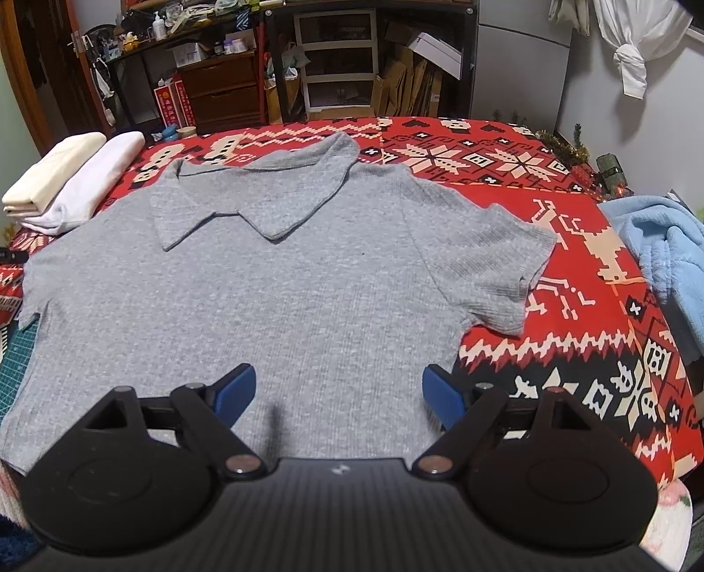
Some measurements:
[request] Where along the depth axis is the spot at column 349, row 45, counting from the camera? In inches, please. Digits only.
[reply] 58.1
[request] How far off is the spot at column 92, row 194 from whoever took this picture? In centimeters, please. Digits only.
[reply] 38.2
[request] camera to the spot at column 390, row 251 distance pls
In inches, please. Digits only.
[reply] 10.6
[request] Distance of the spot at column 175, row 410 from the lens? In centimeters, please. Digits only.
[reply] 8.0
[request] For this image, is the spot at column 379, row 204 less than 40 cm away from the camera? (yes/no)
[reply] Yes
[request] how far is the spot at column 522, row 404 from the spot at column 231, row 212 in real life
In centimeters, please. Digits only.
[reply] 32.0
